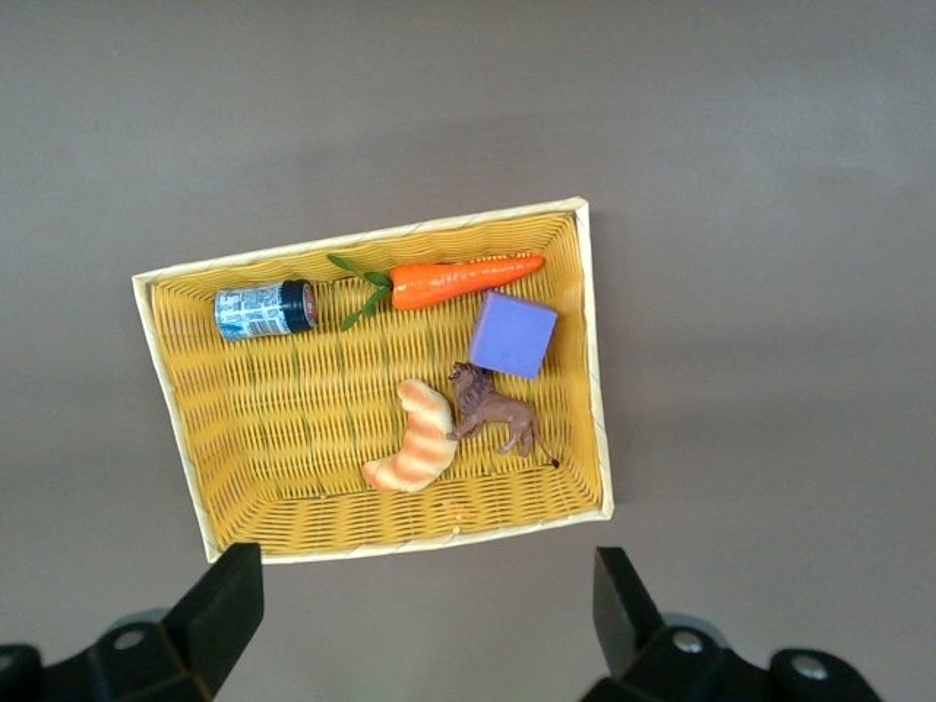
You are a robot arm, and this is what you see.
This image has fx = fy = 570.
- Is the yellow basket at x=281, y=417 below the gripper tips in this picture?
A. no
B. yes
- A
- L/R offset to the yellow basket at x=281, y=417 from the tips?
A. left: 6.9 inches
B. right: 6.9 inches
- A
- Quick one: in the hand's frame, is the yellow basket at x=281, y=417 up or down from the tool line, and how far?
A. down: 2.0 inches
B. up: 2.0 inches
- A
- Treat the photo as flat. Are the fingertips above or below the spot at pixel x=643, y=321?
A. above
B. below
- B
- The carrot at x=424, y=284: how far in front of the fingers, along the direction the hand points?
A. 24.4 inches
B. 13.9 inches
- B
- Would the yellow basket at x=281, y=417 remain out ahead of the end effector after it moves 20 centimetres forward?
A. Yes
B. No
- A
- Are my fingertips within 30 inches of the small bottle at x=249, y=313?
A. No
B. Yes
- B
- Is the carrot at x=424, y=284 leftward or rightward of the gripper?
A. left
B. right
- A
